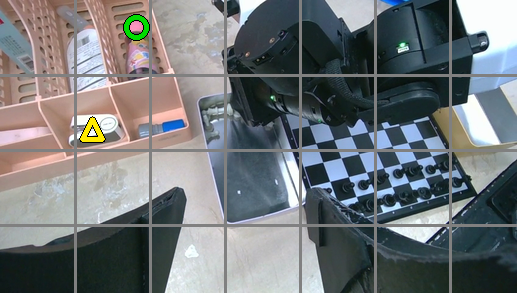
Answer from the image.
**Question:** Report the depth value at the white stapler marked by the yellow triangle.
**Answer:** About 34.6 centimeters.

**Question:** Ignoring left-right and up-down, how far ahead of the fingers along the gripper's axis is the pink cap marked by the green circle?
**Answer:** About 35.7 centimeters.

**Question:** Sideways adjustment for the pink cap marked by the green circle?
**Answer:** Left 19.9 centimeters.

